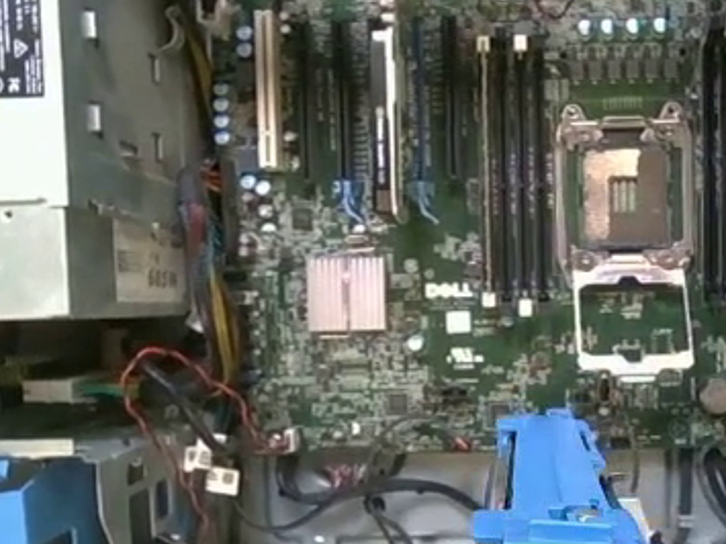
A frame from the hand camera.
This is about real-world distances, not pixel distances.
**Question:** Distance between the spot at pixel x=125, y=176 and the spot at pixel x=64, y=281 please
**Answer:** approx. 7.0 cm

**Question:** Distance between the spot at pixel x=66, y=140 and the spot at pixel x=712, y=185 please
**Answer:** approx. 32.6 cm

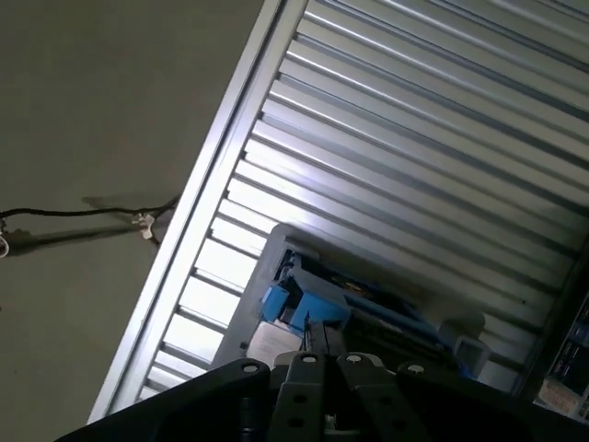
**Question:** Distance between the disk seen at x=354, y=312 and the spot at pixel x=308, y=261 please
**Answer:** approx. 9.4 cm

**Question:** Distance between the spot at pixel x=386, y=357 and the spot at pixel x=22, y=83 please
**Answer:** approx. 139.2 cm

